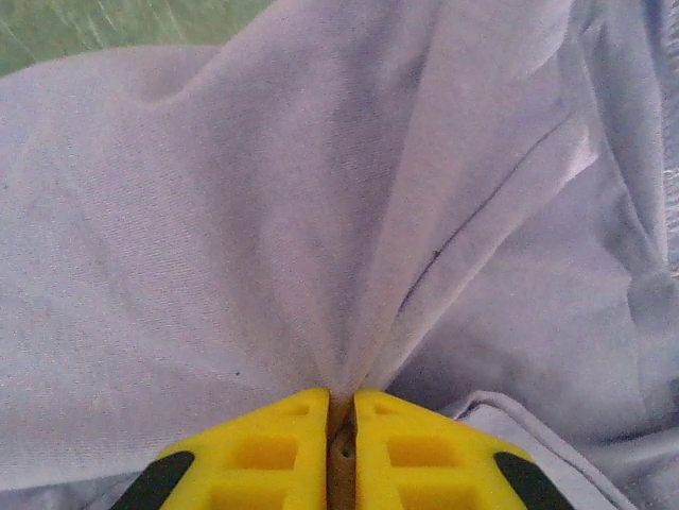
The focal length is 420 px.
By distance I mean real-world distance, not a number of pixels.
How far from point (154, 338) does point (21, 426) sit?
0.045 metres

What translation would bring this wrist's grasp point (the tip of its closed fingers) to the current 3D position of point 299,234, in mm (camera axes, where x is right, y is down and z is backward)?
(-13, -40, -27)

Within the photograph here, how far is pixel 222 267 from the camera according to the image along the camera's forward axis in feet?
0.395

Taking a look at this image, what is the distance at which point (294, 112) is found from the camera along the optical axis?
0.378 ft

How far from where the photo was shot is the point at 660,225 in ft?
0.392

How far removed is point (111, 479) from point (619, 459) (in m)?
0.160

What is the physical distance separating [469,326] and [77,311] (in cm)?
11.4

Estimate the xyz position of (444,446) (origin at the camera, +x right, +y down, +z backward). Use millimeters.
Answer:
(17, 33, -70)

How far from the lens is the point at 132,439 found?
0.399ft

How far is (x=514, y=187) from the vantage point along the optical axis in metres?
0.118

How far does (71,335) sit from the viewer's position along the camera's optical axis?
11.7 centimetres

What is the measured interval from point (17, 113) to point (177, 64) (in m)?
0.045

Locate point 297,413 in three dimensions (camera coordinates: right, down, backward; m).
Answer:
(-0.009, 0.031, -0.079)

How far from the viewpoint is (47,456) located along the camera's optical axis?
0.118 metres

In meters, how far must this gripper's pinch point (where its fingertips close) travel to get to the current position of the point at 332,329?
0.030

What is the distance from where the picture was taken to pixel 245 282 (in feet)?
0.400

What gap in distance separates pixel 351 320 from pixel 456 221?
0.042 metres

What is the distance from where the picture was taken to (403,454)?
71 millimetres

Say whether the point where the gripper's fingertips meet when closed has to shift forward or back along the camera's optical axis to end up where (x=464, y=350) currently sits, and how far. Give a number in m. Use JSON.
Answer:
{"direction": "forward", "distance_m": 0.031}

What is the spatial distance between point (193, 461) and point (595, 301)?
0.383ft

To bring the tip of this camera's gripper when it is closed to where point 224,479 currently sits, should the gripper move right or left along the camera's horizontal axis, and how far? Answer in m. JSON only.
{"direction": "left", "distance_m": 0.017}

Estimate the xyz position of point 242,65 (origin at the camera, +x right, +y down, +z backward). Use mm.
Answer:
(-27, -50, -111)
